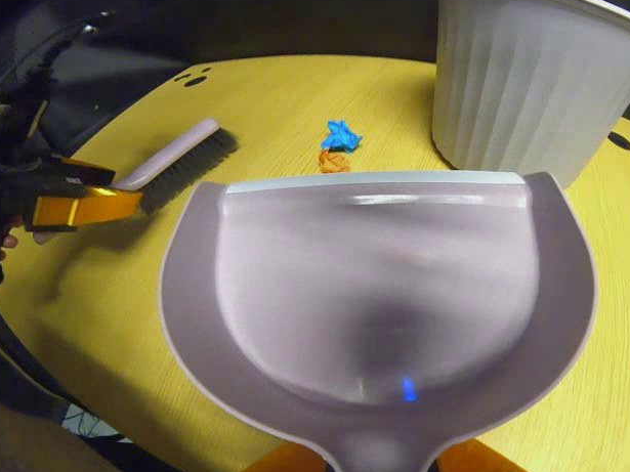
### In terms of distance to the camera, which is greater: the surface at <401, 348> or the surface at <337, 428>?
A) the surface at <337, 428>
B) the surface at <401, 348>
B

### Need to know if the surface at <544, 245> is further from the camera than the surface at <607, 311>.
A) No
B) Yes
A

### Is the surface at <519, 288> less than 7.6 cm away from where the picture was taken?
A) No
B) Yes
A

